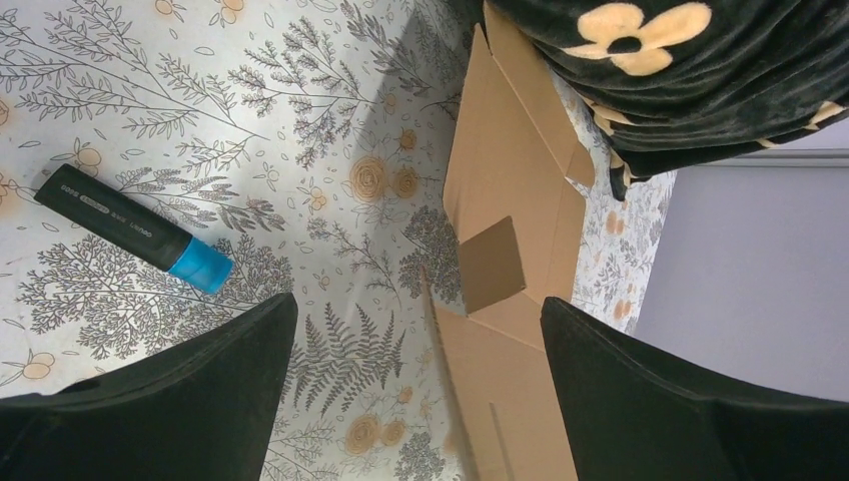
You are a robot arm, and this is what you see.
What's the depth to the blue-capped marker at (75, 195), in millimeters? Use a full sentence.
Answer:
The z-distance from the camera to the blue-capped marker at (75, 195) is 225 mm.
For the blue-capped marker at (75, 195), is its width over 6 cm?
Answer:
no
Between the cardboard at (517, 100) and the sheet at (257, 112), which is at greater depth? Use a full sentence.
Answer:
Checking the cardboard at (517, 100) against the sheet at (257, 112), the farther from the camera turns out to be the cardboard.
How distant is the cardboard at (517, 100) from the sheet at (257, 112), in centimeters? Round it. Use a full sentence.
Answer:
Measured in 3D, the distance from the sheet at (257, 112) to the cardboard at (517, 100) is 25 cm.
